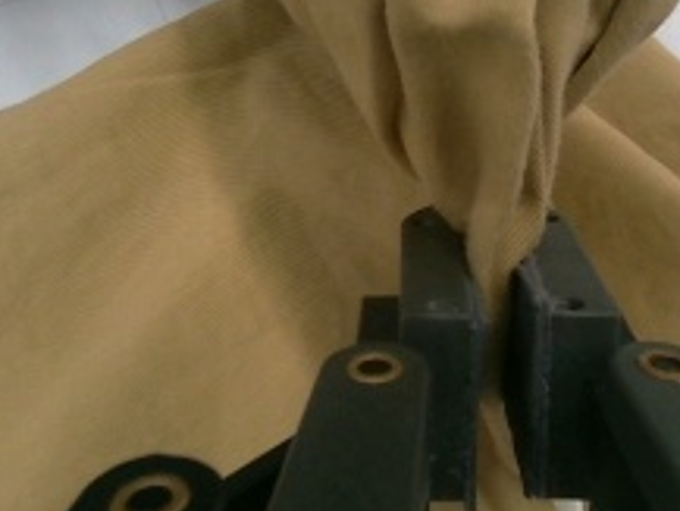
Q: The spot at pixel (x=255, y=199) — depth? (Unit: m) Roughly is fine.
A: 0.18 m.
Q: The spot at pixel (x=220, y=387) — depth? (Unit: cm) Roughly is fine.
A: 15 cm.
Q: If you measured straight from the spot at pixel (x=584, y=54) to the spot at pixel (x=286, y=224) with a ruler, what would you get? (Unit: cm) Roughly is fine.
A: 11 cm.
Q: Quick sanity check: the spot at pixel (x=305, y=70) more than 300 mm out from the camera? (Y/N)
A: N.
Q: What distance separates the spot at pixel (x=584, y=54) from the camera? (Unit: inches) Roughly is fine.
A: 3 in.
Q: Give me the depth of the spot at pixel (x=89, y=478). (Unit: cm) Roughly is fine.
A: 14 cm.
